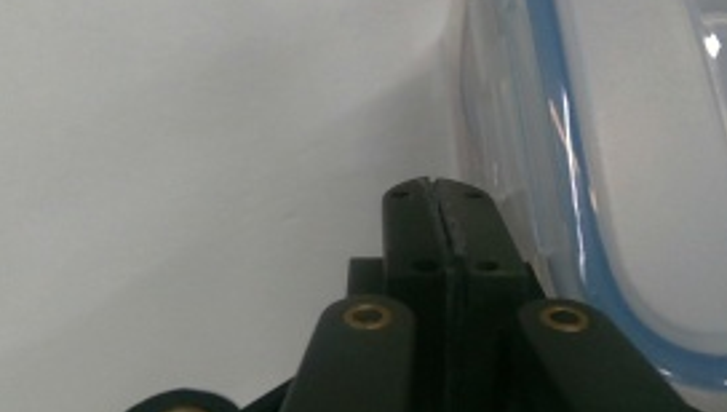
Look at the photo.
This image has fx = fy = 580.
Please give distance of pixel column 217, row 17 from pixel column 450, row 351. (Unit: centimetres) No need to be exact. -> ~15 centimetres
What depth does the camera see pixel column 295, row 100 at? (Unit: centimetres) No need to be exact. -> ~19 centimetres
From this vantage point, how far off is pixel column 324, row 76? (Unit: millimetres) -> ~192 millimetres
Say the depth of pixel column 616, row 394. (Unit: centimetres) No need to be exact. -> ~6 centimetres
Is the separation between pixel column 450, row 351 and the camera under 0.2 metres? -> yes
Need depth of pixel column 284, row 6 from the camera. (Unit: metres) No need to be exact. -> ~0.20 metres
